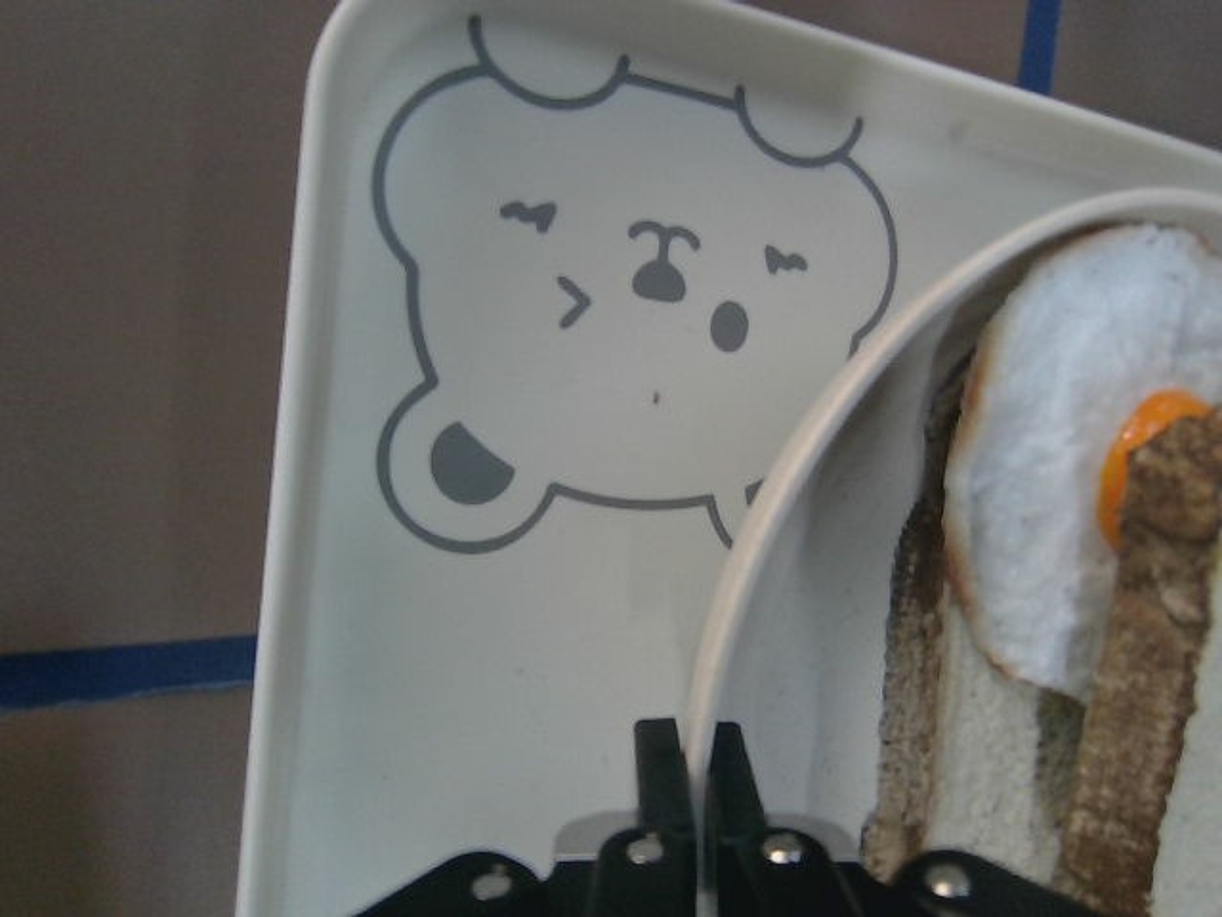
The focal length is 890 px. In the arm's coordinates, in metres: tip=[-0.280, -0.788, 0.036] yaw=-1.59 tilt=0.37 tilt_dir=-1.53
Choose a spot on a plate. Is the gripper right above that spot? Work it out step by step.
Plate: pixel (600, 234)
Spot straight below the gripper: (618, 714)
Gap right in the image: about -0.002 m
Gap up in the image: about 0.102 m
Image right, in the arm's axes = (cos(yaw), sin(yaw)) = (cos(-1.59), sin(-1.59)) = (-0.019, -1.000)
Image up, in the arm's axes = (-sin(yaw), cos(yaw)) = (1.000, -0.019)
Move = gap right * image right + gap up * image up = -0.002 * (-0.019, -1.000) + 0.102 * (1.000, -0.019) = (0.102, 0.000) m
Target = tip + move = (-0.280, -0.788) + (0.102, 0.000) = (-0.178, -0.788) m
Length of the move = sqrt(0.102^2 + 0.000^2) = 0.102 m
Lined up (within 0.02 m)? 0.102 >= 0.02, so no
